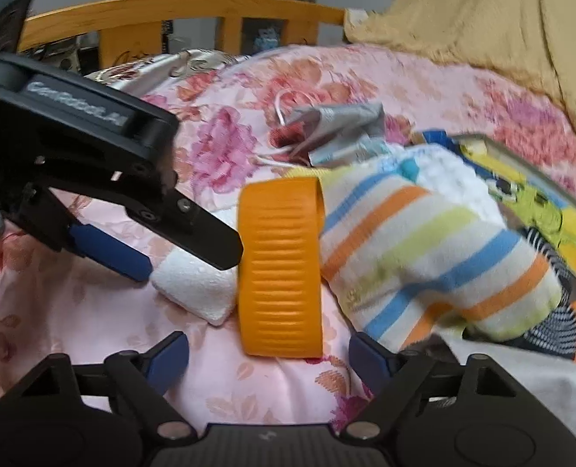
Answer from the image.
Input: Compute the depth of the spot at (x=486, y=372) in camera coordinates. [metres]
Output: 0.075
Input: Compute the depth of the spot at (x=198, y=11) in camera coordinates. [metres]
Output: 0.510
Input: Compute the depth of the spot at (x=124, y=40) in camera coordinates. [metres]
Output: 0.448
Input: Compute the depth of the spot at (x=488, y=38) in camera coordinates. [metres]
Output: 0.693
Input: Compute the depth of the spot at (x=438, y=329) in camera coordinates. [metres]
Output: 0.161
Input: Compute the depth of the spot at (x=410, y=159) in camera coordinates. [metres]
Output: 0.223
